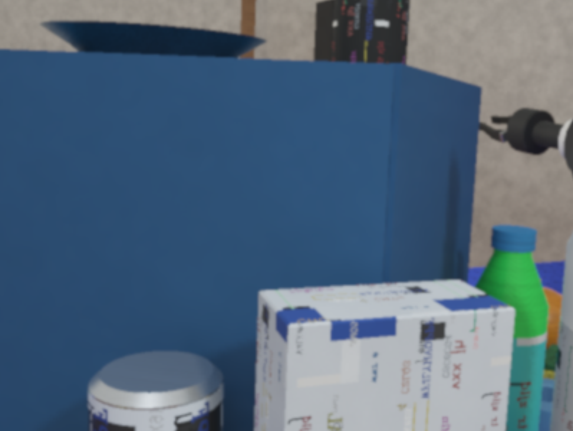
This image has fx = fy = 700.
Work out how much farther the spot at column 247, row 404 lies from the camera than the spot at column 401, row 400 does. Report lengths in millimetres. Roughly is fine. The extra depth of the spot at column 247, row 404 over the spot at column 401, row 400 is 86 millimetres.
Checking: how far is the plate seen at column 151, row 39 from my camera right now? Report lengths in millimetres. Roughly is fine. Looking through the camera, the plate seen at column 151, row 39 is about 421 millimetres away.
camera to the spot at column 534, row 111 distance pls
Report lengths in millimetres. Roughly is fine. In camera coordinates, the spot at column 534, row 111 has a depth of 1127 millimetres.
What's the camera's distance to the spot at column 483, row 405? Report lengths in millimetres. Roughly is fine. The camera sees the spot at column 483, row 405 at a depth of 258 millimetres.
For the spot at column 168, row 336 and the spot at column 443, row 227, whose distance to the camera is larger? Comparing the spot at column 168, row 336 with the spot at column 443, row 227, the object at greater depth is the spot at column 443, row 227.
